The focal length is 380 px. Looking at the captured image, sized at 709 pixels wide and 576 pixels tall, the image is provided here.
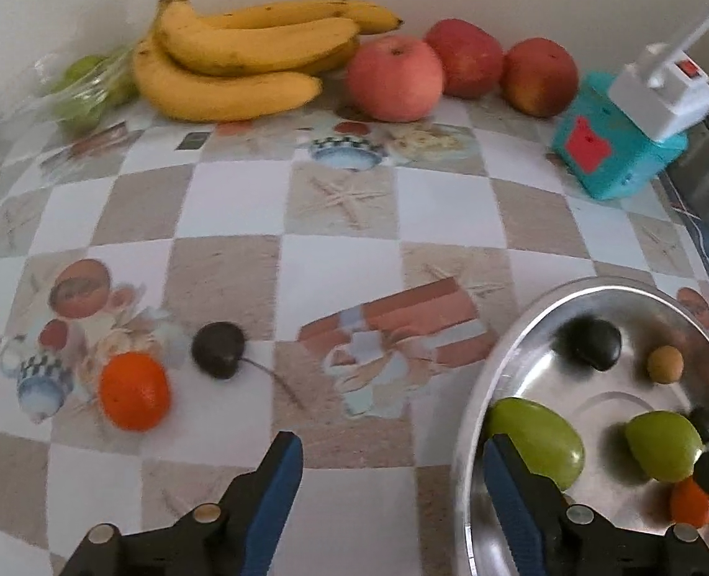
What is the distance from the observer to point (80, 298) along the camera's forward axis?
0.621ft

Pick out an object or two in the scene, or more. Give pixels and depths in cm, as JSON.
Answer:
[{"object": "teal box", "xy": [612, 147], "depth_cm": 21.9}, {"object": "wall stand bananas", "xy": [239, 56], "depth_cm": 22.7}, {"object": "dark cherry", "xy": [217, 349], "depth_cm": 16.3}, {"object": "tabletop", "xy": [234, 268], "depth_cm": 20.1}, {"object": "bowl", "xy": [466, 463], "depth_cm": 13.1}, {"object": "white lamp", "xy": [668, 87], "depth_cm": 14.5}]

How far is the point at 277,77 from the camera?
0.804ft

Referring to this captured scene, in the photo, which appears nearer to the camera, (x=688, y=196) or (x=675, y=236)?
(x=675, y=236)

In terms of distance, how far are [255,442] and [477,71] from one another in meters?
0.311

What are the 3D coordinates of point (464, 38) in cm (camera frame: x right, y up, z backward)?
(8.5, 21.4, -26.2)

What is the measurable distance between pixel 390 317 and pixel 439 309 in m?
0.028

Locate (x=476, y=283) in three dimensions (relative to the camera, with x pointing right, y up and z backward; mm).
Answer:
(68, 3, -208)

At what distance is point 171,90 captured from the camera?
241 millimetres

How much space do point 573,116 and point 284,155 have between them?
0.222m

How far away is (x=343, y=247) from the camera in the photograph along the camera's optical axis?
0.694 feet

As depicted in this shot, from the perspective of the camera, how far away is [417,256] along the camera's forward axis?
21.3 cm

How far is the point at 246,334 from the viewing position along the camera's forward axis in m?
0.184

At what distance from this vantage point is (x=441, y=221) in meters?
0.226

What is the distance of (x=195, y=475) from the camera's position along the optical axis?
0.493 feet

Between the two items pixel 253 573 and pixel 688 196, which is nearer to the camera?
pixel 253 573

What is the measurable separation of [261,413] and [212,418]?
25 millimetres

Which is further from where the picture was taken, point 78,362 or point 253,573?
point 78,362
